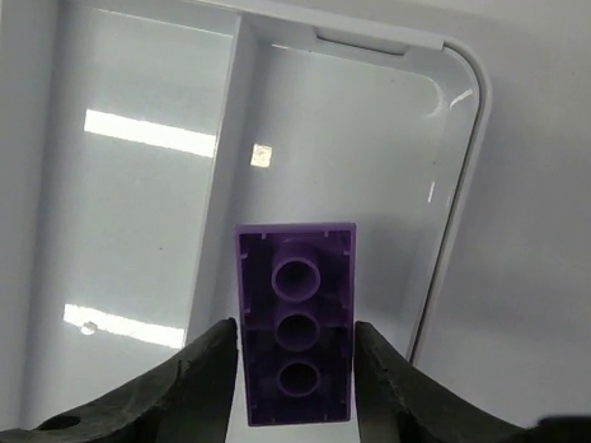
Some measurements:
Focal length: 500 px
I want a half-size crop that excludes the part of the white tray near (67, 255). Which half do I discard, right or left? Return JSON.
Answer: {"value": "left"}
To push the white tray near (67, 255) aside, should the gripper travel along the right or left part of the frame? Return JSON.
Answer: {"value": "left"}
